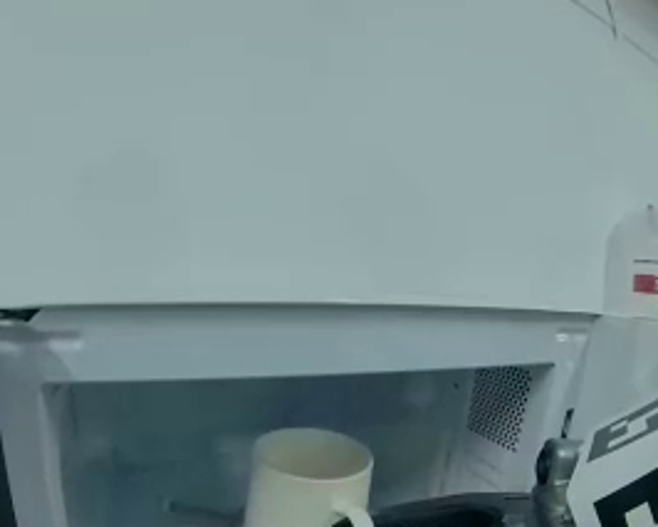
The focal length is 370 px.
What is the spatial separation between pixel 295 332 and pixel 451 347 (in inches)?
3.19

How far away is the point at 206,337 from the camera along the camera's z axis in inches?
5.14

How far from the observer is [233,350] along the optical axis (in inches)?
5.33

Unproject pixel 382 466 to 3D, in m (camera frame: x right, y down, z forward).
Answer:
(0.063, 0.197, 0.350)

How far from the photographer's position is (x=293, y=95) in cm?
45.7

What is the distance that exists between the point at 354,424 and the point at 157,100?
0.433 meters

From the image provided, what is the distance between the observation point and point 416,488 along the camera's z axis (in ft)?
1.001

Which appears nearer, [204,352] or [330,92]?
[204,352]

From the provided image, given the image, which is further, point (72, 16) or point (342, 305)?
point (72, 16)

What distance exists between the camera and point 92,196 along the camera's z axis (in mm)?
380

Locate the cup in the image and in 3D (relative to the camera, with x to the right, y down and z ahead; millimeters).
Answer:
(307, 483), at (-6, 124, 192)

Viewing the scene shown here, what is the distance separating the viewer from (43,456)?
10.0 centimetres

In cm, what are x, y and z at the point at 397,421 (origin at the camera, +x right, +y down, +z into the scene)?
(7.0, 14.5, 34.4)

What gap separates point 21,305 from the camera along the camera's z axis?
9.9 cm

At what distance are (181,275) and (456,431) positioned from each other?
32.7cm

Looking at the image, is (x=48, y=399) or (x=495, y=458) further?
(x=495, y=458)

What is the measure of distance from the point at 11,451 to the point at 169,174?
370 millimetres

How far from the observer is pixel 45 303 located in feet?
0.340
